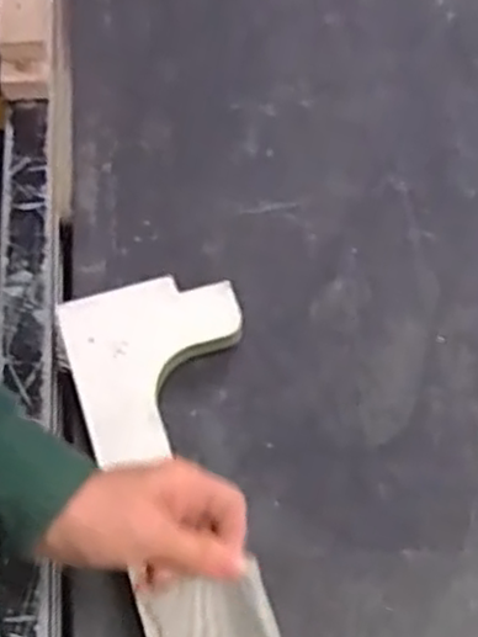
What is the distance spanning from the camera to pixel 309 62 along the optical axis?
841mm

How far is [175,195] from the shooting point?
28.64 inches

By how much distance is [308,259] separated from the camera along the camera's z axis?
27.43 inches

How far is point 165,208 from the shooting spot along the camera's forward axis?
718mm

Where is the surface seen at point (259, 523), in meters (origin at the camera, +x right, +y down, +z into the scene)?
(0.014, 0.139, 0.567)

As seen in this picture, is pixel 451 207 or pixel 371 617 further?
pixel 451 207

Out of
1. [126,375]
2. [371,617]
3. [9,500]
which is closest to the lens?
[9,500]

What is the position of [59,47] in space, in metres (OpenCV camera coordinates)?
(-0.157, -0.233, 0.778)

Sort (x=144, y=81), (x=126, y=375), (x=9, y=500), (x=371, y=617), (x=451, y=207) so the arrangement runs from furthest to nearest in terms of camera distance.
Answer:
(x=144, y=81)
(x=451, y=207)
(x=126, y=375)
(x=371, y=617)
(x=9, y=500)

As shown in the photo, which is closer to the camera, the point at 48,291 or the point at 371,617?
the point at 371,617

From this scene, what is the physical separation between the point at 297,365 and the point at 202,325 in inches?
3.06

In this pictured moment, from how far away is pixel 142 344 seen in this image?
2.024 feet

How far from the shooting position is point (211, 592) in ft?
1.472

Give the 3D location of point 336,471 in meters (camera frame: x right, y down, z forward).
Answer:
(0.068, 0.107, 0.589)

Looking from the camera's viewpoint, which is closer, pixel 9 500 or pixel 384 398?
pixel 9 500

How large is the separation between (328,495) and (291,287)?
17.8cm

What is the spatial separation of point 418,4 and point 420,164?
8.11 inches

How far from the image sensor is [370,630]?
533 millimetres

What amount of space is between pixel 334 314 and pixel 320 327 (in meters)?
0.016

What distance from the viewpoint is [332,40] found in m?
0.855

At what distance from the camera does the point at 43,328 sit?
2.046 ft

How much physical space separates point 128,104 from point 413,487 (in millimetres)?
434

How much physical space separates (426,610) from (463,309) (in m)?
0.242
